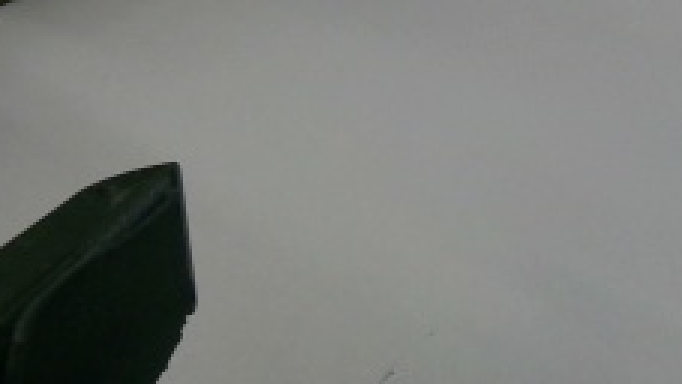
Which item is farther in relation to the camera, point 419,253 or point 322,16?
point 322,16

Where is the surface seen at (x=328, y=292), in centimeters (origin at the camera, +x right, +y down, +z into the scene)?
(-0.3, 3.3, 22.1)

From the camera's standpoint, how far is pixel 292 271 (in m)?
0.229

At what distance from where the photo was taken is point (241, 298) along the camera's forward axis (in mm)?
225

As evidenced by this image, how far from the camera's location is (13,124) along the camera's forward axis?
0.996 ft

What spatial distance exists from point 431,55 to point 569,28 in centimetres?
7.1

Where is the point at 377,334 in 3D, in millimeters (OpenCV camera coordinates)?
(12, 44, 208)

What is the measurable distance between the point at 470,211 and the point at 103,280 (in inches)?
7.01

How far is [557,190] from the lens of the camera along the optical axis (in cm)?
23.6

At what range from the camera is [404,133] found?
268 mm

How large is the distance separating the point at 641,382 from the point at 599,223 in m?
0.060

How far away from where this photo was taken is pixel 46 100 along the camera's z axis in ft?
1.024

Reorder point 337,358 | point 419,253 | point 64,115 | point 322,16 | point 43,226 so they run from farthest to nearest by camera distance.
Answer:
point 322,16 > point 64,115 > point 419,253 > point 337,358 > point 43,226

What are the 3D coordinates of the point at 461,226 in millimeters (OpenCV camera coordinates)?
(43, 12, 231)

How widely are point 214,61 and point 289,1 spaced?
0.059 m

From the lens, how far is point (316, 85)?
0.297 meters

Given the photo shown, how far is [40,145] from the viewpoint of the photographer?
0.291 meters

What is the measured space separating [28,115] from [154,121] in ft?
0.189

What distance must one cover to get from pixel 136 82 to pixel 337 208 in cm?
12.7

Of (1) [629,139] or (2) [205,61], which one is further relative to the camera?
(2) [205,61]

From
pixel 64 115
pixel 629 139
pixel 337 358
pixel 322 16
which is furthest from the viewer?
pixel 322 16

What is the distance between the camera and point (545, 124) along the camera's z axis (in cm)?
26.1

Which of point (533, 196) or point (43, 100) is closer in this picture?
point (533, 196)
